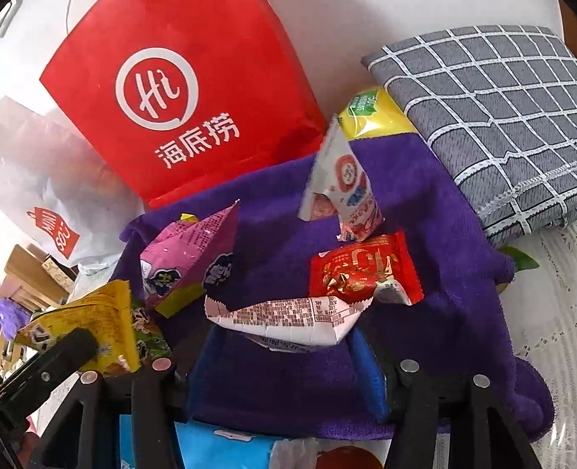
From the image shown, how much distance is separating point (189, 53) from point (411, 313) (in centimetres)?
23.9

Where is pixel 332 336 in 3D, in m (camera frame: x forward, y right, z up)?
(0.094, 0.017, -0.039)

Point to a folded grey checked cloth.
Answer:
(502, 123)

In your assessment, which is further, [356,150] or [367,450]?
[356,150]

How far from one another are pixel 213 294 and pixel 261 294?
4.6 cm

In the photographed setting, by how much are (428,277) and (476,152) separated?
0.096 metres

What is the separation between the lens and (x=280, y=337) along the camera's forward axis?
93 mm

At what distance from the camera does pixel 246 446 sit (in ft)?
0.245

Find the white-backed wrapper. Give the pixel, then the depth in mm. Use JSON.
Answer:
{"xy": [284, 320], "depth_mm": 97}

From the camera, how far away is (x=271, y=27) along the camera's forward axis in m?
0.147

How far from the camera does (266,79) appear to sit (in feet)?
0.585

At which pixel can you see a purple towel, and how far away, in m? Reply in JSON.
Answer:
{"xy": [427, 299], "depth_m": 0.130}

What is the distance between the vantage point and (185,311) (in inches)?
7.94

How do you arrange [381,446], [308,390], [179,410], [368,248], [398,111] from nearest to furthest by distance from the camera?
[179,410] → [381,446] → [308,390] → [368,248] → [398,111]

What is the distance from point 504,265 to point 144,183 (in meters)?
0.330

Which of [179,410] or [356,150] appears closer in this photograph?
[179,410]

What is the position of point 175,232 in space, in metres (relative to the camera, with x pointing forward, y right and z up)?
(0.201, -0.094, 0.002)

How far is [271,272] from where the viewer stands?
0.198 metres

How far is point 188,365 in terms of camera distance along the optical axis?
0.072m

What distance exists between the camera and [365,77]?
0.256m
